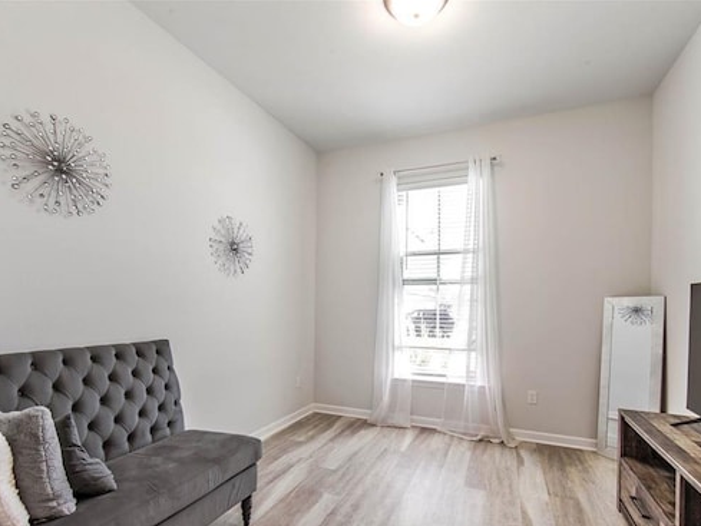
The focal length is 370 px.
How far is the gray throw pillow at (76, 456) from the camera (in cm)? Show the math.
Endpoints: (64, 415), (99, 495)
True size ~ 34.7 cm
Size in pixels = sqrt((99 - 64)**2 + (495 - 415)**2) = 87 px
Distance from the camera = focal length * true size / size in pixels = 370 * 34.7 / 87 = 147.6 cm
